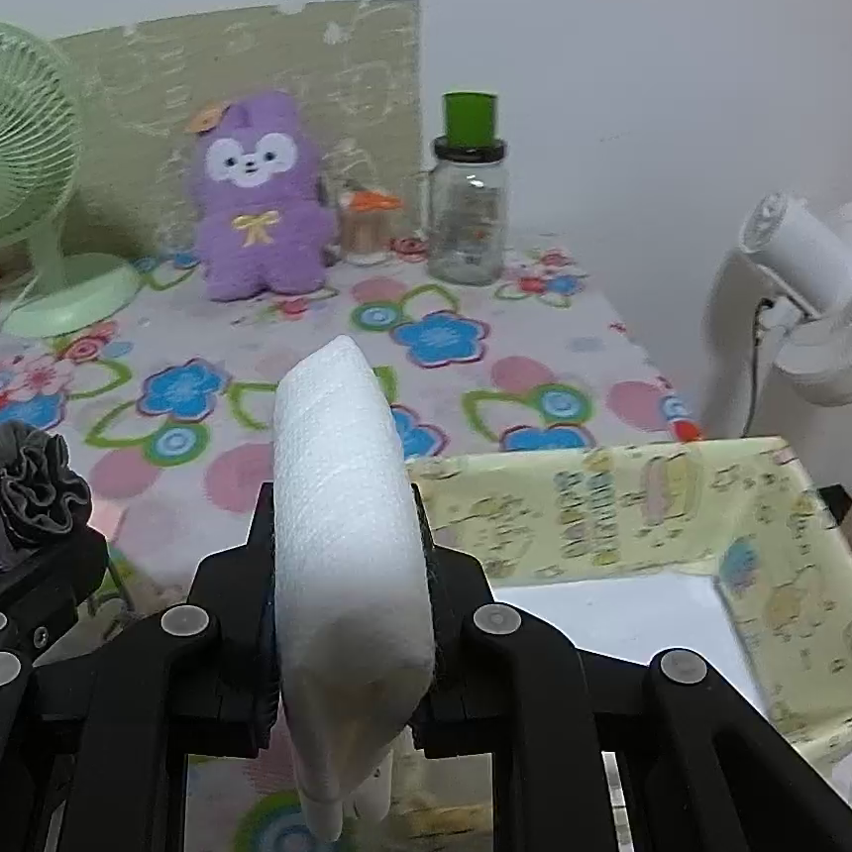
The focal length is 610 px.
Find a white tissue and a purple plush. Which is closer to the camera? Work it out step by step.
White tissue: pixel (354, 629), depth ~ 7.0 cm
Purple plush: pixel (266, 231), depth ~ 58.3 cm
Depths: 7.0 < 58.3
Closer: white tissue
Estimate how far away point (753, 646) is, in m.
0.224
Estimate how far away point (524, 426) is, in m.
0.417
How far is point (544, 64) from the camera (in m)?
0.619
